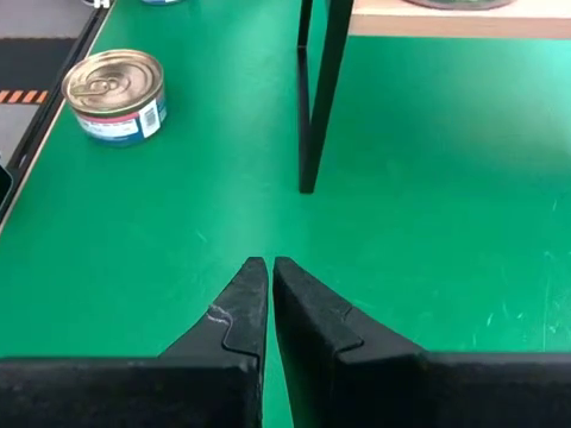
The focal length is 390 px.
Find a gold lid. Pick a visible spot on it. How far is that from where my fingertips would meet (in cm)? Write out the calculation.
Where the fingertips would meet: at (276, 277), depth ≈ 10.9 cm
Gold lid: at (113, 82), depth ≈ 33.4 cm
Forward = object depth − fingertip depth = 33.4 − 10.9 = 22.5 cm
Right of the fingertips ≈ -11.9 cm
Down from the fingertips ≈ -13.0 cm
Distance = √(forward² + right² + down²) = √(22.5² + (-11.9)² + (-13.0)²) = 28.6 cm
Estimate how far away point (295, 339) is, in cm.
7.9
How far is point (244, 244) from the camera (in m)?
0.288
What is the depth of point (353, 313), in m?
0.072
